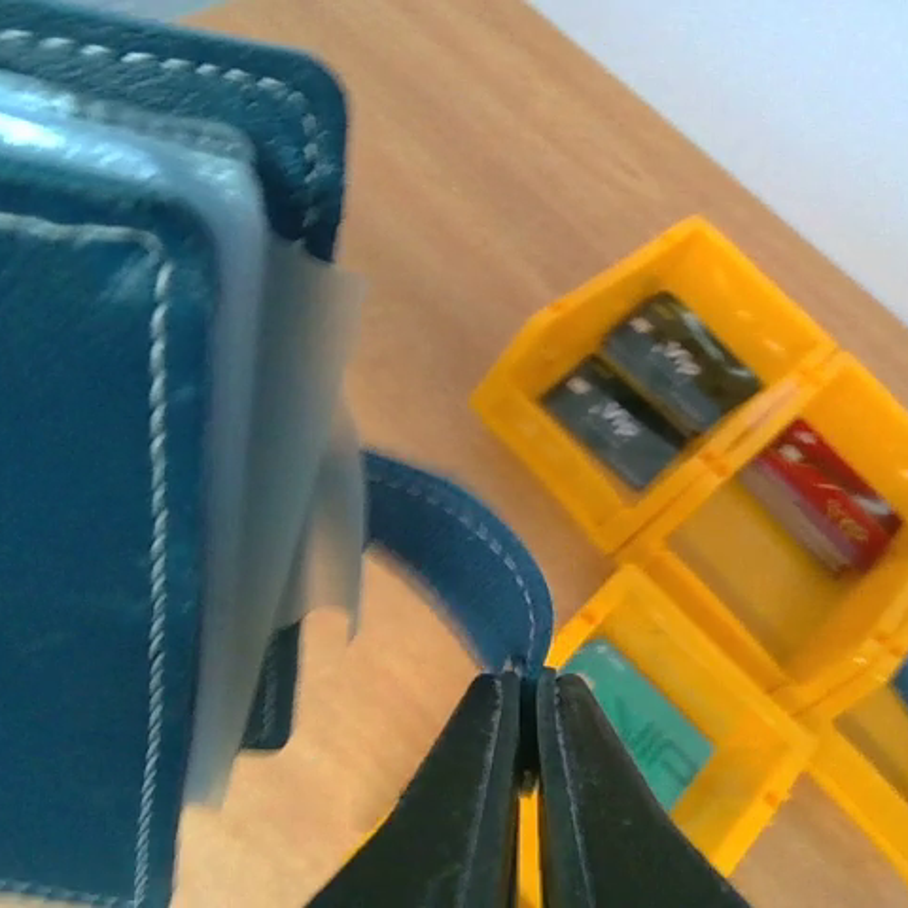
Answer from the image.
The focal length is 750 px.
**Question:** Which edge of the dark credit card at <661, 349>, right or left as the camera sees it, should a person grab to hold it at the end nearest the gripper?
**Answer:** left

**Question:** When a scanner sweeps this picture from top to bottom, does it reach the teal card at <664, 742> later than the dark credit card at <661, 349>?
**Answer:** yes

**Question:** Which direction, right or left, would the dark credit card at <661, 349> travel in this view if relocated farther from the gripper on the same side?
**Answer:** right

